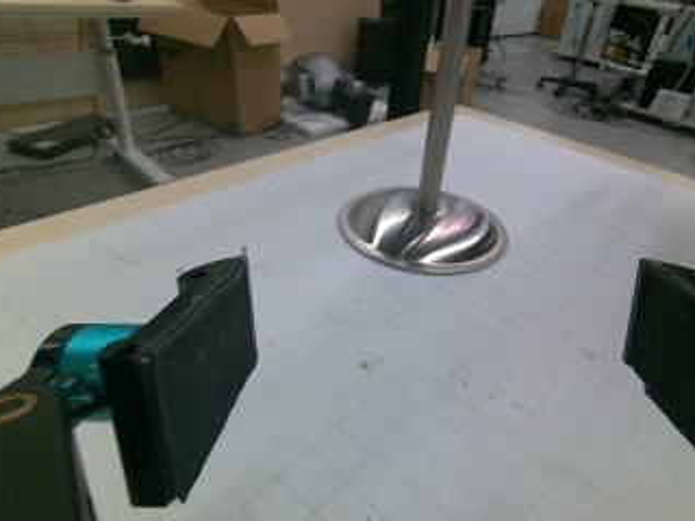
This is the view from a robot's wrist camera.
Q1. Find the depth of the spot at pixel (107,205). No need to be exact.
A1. 0.4 m.

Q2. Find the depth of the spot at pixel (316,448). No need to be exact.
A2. 0.2 m.

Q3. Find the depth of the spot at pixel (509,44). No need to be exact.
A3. 4.4 m.

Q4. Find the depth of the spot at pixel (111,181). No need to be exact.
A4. 1.8 m.

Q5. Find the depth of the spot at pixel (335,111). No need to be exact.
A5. 2.5 m.

